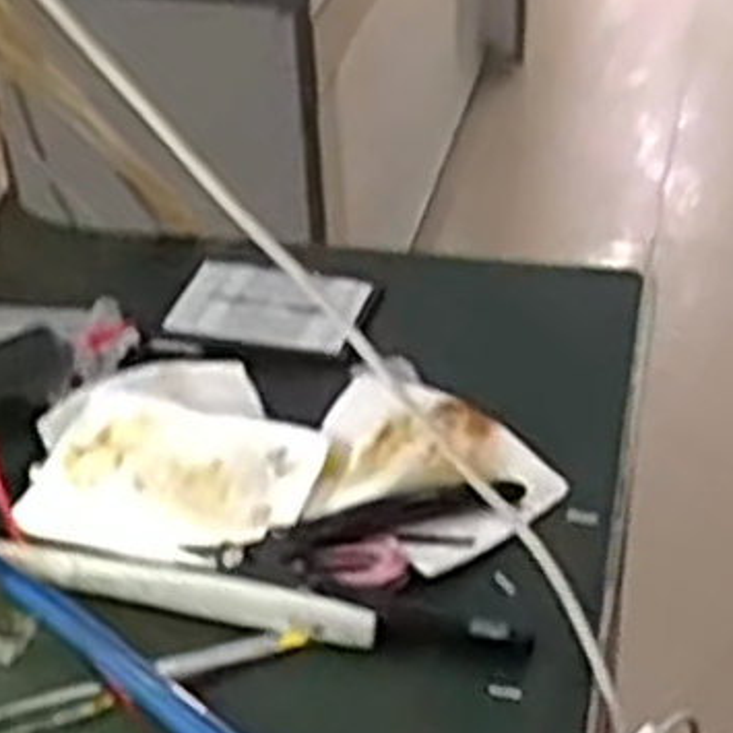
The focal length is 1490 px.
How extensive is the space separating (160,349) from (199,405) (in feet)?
0.169

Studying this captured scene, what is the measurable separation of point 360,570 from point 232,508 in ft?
0.201

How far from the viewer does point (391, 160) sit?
2.498 m

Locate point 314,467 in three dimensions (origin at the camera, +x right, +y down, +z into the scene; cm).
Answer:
(-1.9, 3.8, 55.6)

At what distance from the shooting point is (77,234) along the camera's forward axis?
2.373ft

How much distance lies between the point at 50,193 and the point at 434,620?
318 mm

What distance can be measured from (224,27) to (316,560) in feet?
3.003

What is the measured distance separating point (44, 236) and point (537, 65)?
7.167 ft

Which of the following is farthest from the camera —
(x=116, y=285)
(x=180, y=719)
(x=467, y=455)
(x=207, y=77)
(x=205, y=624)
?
(x=207, y=77)

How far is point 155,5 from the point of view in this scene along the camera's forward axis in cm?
136.0

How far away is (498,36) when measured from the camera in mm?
2662

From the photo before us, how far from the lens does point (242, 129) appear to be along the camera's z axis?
55.84 inches

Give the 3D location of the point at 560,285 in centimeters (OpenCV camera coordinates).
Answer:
(8.7, -3.6, 67.3)

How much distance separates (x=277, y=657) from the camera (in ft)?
1.609

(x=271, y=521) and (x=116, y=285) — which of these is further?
(x=116, y=285)

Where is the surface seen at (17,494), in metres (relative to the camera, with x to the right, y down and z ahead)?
(-0.131, 0.049, 0.565)

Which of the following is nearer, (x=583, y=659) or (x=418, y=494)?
(x=583, y=659)

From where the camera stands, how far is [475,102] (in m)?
2.666

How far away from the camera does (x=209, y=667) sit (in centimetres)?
49.0

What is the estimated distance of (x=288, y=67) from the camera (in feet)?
4.451

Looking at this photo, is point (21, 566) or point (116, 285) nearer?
point (21, 566)

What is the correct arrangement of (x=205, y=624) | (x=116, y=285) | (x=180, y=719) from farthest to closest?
(x=116, y=285), (x=205, y=624), (x=180, y=719)

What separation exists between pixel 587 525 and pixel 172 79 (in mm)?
957
